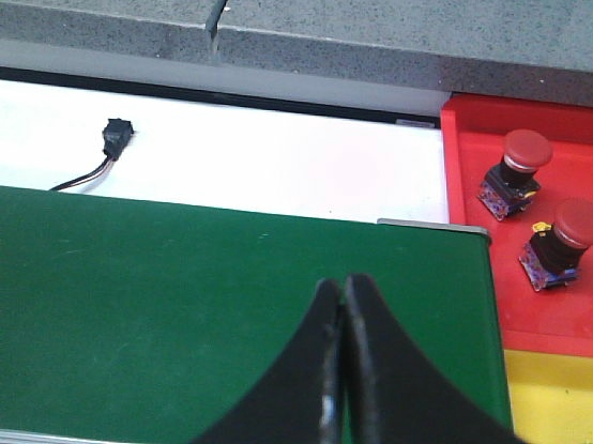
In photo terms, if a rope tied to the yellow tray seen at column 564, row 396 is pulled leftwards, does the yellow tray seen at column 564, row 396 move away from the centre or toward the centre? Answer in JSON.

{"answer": "toward the centre"}

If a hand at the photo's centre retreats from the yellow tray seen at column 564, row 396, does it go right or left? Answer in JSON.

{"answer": "left"}

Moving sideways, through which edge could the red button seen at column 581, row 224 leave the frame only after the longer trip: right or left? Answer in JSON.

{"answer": "left"}

